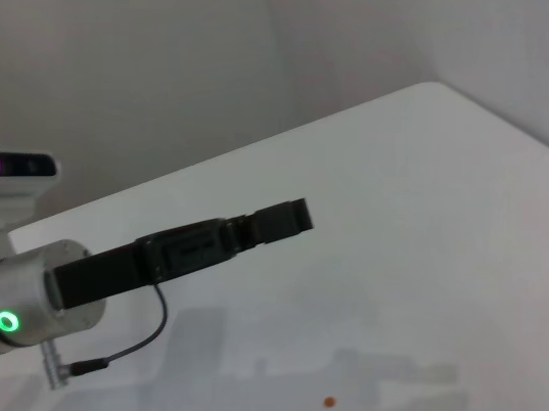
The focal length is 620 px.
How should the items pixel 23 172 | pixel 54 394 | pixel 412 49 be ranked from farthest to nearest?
1. pixel 412 49
2. pixel 54 394
3. pixel 23 172

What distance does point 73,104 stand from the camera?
0.93 m

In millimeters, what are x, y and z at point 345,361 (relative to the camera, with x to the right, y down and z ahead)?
(52, 116, 459)

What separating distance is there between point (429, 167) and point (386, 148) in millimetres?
67

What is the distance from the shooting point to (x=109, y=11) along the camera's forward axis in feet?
2.90

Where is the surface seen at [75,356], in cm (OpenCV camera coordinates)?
(-17.4, 13.2, 54.0)

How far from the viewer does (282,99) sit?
100.8cm

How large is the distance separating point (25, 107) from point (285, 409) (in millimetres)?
671

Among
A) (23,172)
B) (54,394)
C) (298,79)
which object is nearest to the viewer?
(23,172)

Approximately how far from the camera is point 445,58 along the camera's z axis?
0.70 m

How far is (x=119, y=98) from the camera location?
0.95 metres

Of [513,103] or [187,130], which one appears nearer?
[513,103]

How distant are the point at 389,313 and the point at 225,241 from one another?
22.7 cm

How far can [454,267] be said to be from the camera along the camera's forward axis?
1.680 feet

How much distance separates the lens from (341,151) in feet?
2.34

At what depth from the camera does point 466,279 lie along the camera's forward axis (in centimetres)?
49.8

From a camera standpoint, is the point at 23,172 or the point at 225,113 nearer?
the point at 23,172

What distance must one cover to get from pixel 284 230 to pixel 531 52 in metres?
0.36

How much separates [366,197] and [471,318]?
19.5 cm

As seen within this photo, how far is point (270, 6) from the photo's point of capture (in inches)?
36.92

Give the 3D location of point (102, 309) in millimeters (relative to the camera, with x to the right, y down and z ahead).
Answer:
(-104, 63, 374)

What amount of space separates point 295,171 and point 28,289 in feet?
1.32

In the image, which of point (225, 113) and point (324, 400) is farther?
point (225, 113)
